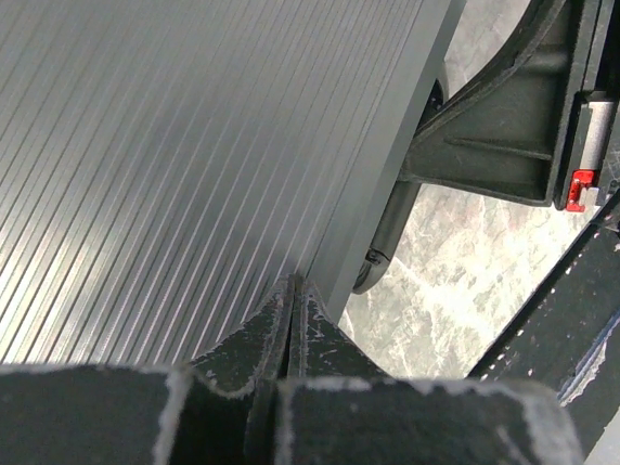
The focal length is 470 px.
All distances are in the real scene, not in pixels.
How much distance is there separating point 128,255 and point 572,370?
33.0 cm

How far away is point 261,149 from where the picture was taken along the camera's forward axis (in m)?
0.150

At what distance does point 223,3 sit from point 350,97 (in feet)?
0.164

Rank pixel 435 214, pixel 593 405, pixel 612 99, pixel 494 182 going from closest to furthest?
pixel 612 99
pixel 494 182
pixel 435 214
pixel 593 405

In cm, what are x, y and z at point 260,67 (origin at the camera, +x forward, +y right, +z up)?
(15.0, -1.6, 5.3)

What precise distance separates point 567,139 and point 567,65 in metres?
0.030

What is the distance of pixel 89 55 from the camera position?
0.133m

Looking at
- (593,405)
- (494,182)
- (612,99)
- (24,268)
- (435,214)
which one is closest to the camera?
(24,268)

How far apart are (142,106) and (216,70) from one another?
2.5 cm

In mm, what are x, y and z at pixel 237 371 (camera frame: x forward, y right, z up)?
(76, -12, -22)

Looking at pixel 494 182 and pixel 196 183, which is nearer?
pixel 196 183

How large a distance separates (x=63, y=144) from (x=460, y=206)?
0.779ft

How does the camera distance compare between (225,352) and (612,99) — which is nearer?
(225,352)

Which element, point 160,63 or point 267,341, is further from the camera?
point 160,63

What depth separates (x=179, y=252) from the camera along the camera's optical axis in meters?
0.141

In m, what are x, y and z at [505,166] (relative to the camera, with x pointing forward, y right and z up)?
(0.221, 0.093, 0.031)

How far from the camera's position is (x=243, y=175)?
0.148 meters

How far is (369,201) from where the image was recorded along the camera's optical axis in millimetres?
163

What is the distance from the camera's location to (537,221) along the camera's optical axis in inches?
12.78

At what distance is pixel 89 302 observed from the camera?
0.133m

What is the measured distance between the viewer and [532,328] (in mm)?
323

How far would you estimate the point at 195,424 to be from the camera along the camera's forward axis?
3.9cm
